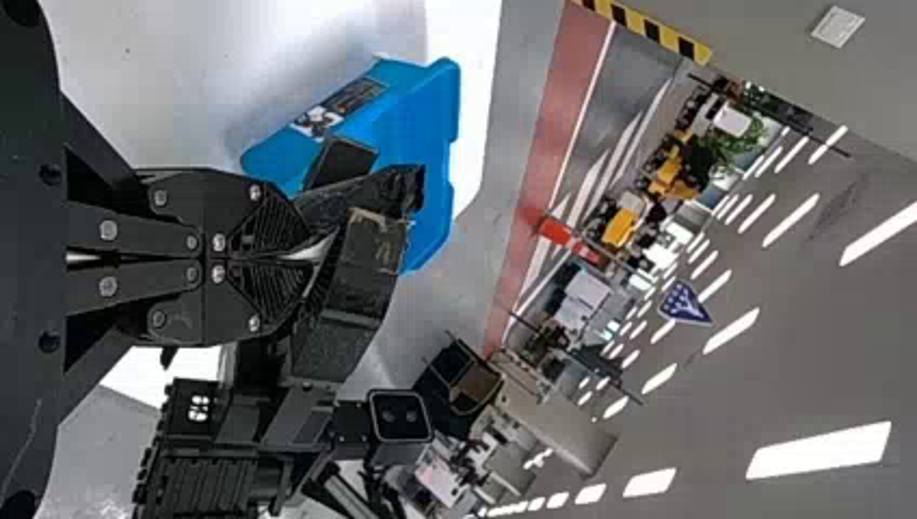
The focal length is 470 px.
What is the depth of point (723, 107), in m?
8.53
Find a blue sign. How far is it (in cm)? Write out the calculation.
Position in the image: (682, 308)
Edges: (667, 295), (709, 316)
Size in the image = √((709 - 667)² + (316 - 295)²) = 47 px
True size ≈ 44.1 cm
Depth = focal length × true size / size in the image = 470 × 44.1 / 47 = 441.0 cm
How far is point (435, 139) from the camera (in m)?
0.53
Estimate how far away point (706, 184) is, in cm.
869.1
